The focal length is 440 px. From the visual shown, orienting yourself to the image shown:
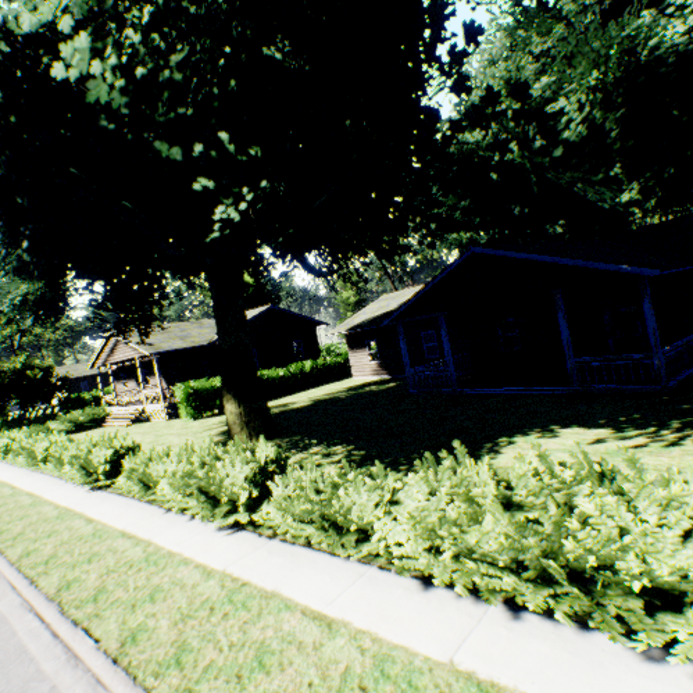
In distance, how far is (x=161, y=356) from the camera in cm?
3742

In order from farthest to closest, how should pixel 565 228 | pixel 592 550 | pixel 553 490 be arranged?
1. pixel 565 228
2. pixel 553 490
3. pixel 592 550

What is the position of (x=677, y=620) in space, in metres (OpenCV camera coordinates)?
(3.09, 2.57, 4.48)

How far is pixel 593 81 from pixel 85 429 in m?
38.6

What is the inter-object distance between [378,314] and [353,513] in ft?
78.0

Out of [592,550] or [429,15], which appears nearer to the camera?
[592,550]

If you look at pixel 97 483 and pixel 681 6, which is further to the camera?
pixel 681 6

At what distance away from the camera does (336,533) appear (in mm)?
7302

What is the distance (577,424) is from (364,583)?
848cm

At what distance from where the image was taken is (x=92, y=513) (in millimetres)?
11247

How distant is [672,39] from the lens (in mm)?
21725

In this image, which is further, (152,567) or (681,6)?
(681,6)

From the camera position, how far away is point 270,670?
479 cm

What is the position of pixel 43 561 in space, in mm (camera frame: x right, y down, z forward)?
(-6103, 4323, 8614)

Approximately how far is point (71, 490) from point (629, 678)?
15146 millimetres

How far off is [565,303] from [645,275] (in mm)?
6851

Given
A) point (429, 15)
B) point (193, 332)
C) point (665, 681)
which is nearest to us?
point (665, 681)

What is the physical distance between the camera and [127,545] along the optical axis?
8.77 metres

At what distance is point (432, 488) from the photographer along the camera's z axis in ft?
20.8

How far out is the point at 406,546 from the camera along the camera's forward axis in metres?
6.18

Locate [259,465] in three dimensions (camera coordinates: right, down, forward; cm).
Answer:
(-182, 244, 904)

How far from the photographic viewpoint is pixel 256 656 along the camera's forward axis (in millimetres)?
5039

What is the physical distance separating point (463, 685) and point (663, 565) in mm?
2212
